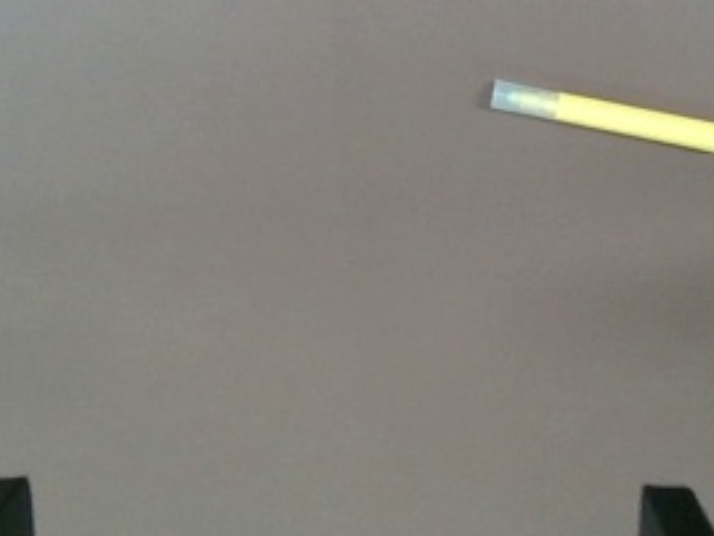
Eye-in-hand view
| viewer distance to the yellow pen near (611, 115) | 53.7 cm |
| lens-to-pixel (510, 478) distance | 60.5 cm |
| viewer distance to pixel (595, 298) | 57.1 cm |
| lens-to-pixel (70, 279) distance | 58.9 cm |
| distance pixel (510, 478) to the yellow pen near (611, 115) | 21.7 cm |
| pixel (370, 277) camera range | 57.6 cm |
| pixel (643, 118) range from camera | 53.7 cm |
